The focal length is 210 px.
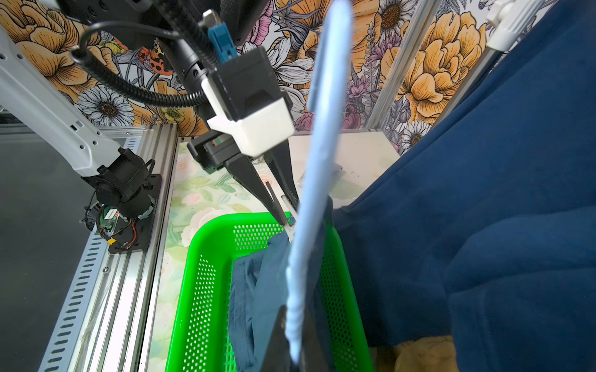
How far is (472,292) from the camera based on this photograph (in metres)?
0.140

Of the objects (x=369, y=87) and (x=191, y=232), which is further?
(x=369, y=87)

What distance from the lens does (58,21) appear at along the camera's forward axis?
444mm

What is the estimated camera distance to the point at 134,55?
0.511m

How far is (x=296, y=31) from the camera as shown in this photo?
0.547 m

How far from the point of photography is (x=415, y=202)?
13.77 inches

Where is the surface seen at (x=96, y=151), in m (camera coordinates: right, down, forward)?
(-0.318, -0.066, 0.337)

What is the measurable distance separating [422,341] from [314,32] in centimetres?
65.4

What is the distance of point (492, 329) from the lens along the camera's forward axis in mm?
122

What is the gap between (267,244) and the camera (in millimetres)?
432

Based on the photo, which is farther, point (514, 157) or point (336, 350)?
point (336, 350)

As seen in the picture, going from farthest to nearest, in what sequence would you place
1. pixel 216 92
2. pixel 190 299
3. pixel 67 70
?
1. pixel 67 70
2. pixel 190 299
3. pixel 216 92

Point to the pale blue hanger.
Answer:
[319,161]

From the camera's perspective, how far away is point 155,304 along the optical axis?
0.381m

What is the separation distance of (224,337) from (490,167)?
456 millimetres

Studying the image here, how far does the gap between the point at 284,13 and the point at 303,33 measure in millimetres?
64

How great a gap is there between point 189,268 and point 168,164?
35.3 cm

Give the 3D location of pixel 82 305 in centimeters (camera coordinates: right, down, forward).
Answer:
(-37.0, 18.1, 36.6)
